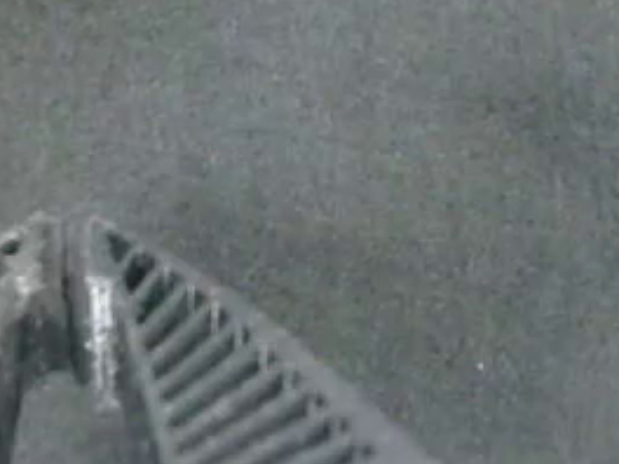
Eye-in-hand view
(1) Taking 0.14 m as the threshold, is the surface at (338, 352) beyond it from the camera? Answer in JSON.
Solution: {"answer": true}
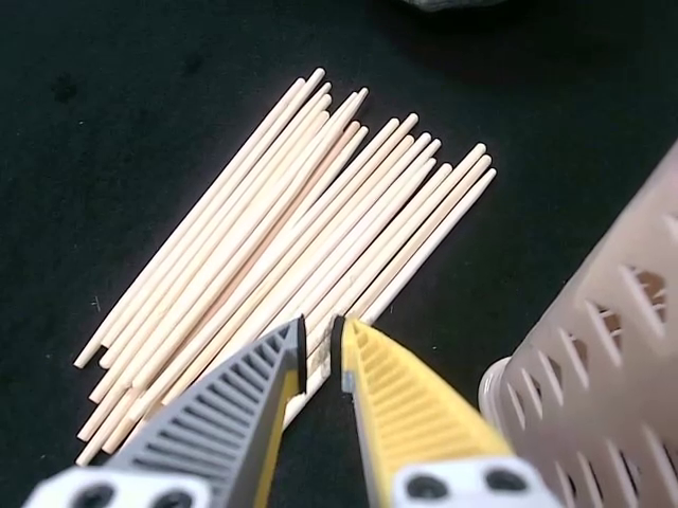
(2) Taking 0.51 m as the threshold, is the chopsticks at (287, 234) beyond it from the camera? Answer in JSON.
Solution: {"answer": false}
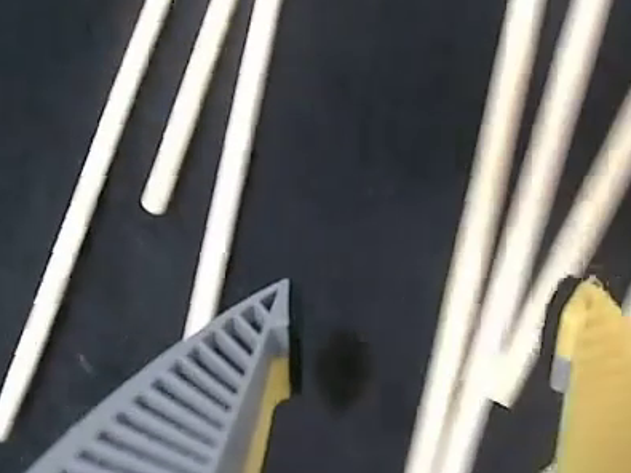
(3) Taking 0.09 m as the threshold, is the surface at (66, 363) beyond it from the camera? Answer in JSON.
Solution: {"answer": true}
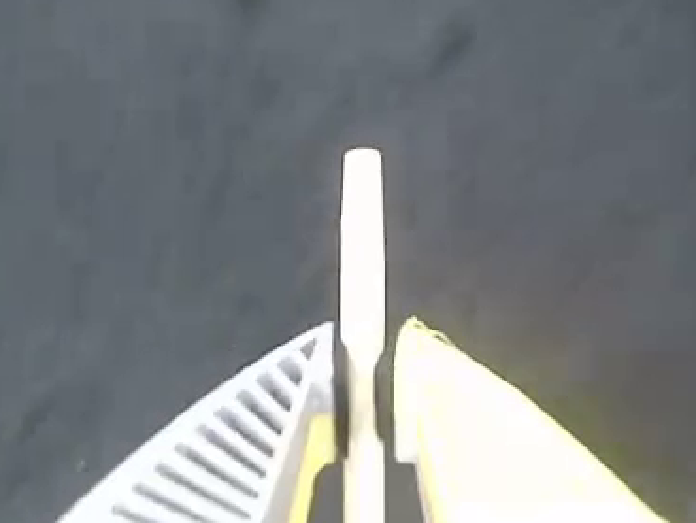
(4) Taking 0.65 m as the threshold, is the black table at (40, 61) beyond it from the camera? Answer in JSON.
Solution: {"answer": false}
